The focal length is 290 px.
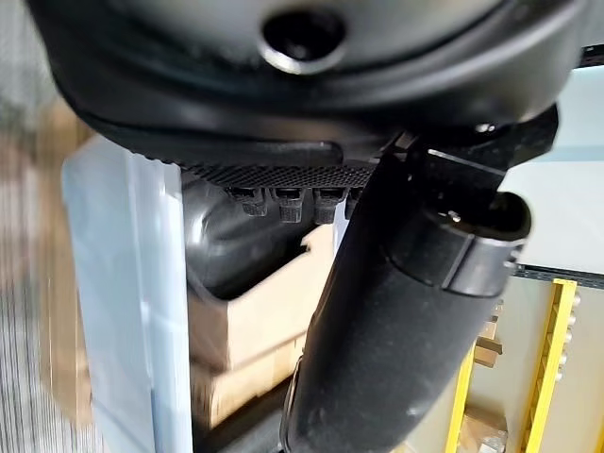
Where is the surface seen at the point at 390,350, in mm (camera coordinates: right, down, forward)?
(19, 29, 73)

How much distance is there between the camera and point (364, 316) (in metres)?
0.072

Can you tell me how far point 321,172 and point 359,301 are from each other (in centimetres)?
4.1

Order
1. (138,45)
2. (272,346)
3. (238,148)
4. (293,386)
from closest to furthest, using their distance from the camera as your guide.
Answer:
(138,45) → (238,148) → (293,386) → (272,346)

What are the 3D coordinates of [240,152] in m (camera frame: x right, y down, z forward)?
(-0.017, -0.019, 0.063)

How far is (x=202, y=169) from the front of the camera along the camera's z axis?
3.49 inches

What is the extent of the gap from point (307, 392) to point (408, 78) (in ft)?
0.293

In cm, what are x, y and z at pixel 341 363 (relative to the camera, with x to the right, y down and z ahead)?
(0.7, 3.5, 8.0)

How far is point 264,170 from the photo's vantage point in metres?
0.088

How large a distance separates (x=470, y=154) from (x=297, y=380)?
0.088 metres

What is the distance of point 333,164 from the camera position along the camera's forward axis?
2.67 inches

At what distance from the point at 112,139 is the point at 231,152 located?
0.080 ft

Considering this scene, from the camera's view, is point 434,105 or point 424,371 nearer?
point 434,105

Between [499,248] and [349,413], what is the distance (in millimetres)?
63

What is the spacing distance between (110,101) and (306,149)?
3.6cm

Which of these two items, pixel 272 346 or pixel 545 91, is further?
pixel 272 346

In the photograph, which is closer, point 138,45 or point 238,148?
point 138,45

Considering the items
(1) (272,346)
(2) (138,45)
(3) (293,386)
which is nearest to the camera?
(2) (138,45)

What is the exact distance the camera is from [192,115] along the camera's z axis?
54 mm

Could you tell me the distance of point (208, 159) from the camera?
6.7 cm

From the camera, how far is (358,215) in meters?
0.073

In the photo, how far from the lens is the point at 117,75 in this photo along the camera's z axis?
0.046 metres

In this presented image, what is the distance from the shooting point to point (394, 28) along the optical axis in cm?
4.1
